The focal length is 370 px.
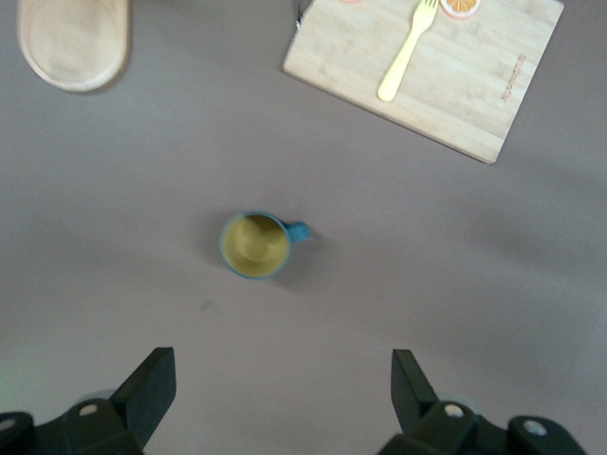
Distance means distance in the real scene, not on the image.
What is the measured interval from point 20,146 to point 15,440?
54.8 cm

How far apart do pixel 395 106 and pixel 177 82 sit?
0.996 ft

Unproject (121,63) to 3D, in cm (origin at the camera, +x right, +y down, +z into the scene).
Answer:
(-25.1, -23.0, 49.6)

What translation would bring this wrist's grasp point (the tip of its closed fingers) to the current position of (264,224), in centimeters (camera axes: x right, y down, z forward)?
(-5.0, -7.3, 36.2)

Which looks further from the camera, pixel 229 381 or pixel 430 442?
pixel 229 381

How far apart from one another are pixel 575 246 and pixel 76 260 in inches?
29.17

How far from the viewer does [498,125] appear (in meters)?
0.52

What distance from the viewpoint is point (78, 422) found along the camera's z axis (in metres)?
0.10

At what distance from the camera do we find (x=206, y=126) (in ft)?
1.69

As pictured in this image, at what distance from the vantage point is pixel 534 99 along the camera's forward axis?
53.3 centimetres

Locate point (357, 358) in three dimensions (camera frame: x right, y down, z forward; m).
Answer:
(0.076, 0.192, 0.554)

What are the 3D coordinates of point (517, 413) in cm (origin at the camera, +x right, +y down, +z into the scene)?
(33.2, 28.7, 57.4)

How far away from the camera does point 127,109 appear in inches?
19.97

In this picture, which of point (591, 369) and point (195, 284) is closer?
point (195, 284)

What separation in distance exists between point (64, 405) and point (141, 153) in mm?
391

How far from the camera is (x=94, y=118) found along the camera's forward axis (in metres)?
0.51

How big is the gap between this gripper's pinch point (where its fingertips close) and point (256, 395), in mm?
434

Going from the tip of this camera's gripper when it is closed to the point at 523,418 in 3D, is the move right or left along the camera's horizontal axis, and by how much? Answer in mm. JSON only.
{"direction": "right", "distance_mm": 70}

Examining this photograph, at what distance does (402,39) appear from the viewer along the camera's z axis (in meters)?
0.50

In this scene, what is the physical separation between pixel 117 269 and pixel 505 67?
2.045 ft

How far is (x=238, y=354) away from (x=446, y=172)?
40.7 cm

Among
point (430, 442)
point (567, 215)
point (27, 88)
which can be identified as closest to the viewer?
point (430, 442)

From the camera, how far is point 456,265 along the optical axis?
550 mm

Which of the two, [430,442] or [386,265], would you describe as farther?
[386,265]

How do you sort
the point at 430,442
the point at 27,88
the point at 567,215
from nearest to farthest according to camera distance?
the point at 430,442 → the point at 27,88 → the point at 567,215

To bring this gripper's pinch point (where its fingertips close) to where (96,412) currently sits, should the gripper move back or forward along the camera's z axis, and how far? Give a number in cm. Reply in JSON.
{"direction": "back", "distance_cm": 5.8}

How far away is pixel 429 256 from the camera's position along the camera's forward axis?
1.793 ft
